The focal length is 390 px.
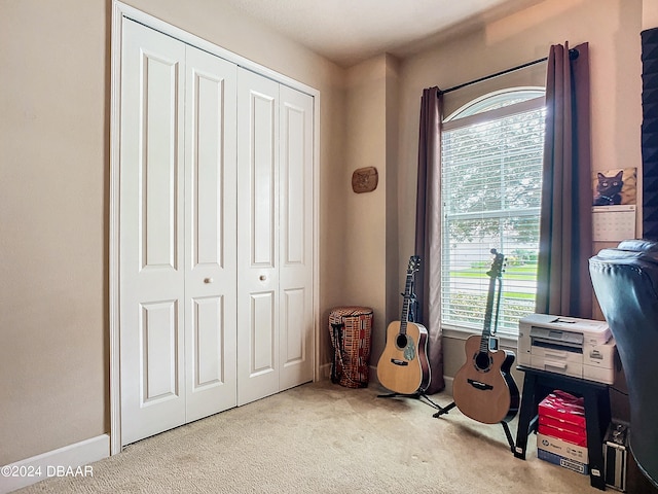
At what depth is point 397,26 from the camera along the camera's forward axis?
280cm

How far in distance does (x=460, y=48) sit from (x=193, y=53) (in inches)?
75.9

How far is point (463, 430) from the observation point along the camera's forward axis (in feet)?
7.54

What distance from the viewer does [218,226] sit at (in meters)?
2.56

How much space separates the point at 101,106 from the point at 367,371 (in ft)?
8.19

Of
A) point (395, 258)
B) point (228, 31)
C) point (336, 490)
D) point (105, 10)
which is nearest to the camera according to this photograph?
point (336, 490)

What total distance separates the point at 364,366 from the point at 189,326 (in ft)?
4.53

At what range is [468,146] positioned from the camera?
292cm

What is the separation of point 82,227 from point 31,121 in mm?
530

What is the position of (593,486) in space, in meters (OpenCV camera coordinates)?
(1.21, 1.09, 1.77)

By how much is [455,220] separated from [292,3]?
1891mm

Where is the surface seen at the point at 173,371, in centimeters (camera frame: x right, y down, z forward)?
(-93, 74, 233)

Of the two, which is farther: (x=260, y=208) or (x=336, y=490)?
(x=260, y=208)

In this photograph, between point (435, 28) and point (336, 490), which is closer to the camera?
point (336, 490)

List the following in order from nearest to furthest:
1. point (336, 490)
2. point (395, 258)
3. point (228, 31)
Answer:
point (336, 490) < point (228, 31) < point (395, 258)

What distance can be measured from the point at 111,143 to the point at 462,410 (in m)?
2.47

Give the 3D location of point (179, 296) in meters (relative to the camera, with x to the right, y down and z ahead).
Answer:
(-0.90, 0.30, 2.35)

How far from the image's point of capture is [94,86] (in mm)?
2012

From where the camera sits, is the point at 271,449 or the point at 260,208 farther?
the point at 260,208

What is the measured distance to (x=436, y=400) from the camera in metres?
2.76

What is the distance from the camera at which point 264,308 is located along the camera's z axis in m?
2.85

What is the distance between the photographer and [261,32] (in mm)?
2783

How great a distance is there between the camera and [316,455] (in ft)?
6.65
